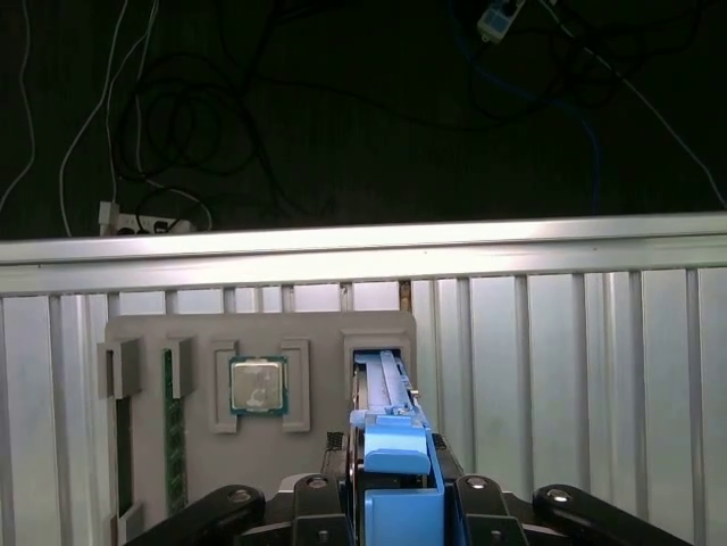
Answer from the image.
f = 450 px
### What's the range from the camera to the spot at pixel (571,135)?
About 115.3 centimeters

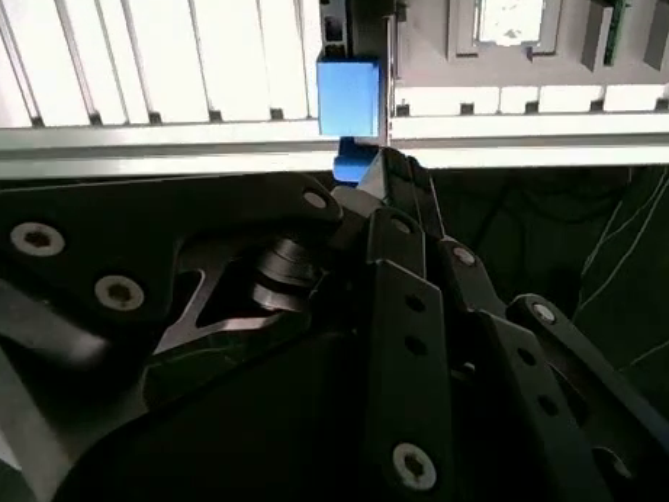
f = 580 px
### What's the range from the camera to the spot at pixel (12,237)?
About 7.3 centimeters

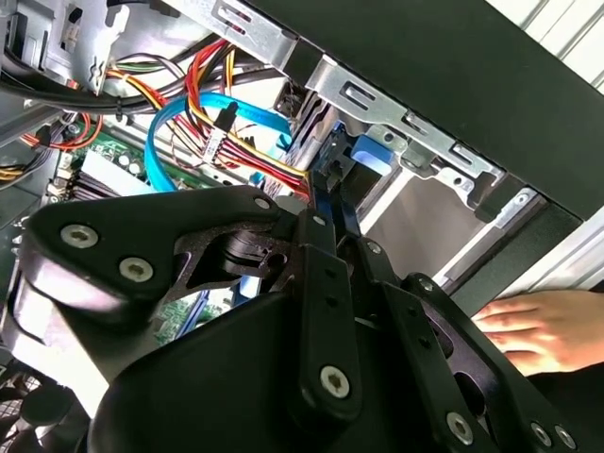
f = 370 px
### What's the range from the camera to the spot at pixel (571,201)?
About 14.2 centimeters

